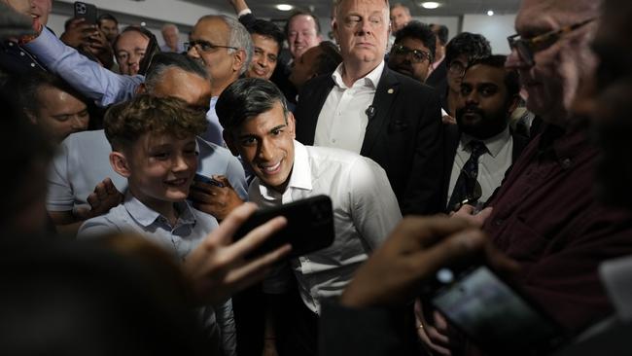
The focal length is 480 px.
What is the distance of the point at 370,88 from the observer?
2275 millimetres

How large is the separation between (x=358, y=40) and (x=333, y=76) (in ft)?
0.72

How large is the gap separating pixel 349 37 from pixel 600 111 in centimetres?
183

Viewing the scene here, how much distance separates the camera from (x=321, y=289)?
179cm

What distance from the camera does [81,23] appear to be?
131 inches

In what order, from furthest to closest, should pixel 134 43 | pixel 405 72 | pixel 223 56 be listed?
pixel 134 43 > pixel 405 72 > pixel 223 56

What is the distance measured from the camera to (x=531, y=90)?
3.83 feet

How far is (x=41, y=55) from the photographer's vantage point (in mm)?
2088

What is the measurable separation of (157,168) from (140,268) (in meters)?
1.17

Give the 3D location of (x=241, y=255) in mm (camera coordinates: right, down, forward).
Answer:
(-125, 130, 814)

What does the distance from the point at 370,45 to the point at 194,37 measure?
3.28ft

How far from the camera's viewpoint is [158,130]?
158 cm

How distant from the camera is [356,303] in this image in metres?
0.79

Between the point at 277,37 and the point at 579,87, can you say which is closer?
the point at 579,87

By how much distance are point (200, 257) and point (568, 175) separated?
0.74 meters

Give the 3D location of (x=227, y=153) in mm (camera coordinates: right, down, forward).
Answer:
(-390, -109, 2123)

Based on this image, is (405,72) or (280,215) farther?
(405,72)

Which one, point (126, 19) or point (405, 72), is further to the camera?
point (126, 19)

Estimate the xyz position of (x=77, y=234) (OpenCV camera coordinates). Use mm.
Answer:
(-761, 181, 1543)

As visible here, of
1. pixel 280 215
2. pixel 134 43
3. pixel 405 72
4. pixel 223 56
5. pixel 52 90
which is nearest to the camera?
pixel 280 215

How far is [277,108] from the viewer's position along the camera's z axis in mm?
1791

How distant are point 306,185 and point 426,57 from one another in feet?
5.79

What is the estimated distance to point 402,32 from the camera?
10.8 ft
